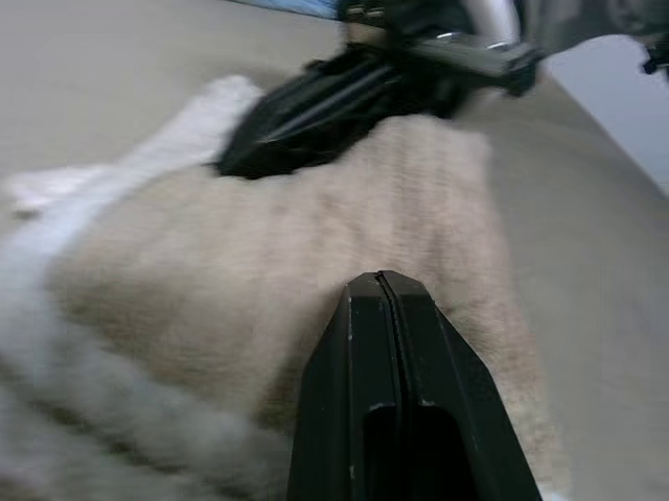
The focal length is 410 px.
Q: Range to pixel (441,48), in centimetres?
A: 13.1 centimetres
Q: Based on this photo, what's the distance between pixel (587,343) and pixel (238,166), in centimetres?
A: 11.7 centimetres
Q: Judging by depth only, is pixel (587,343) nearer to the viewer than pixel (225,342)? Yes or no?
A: no
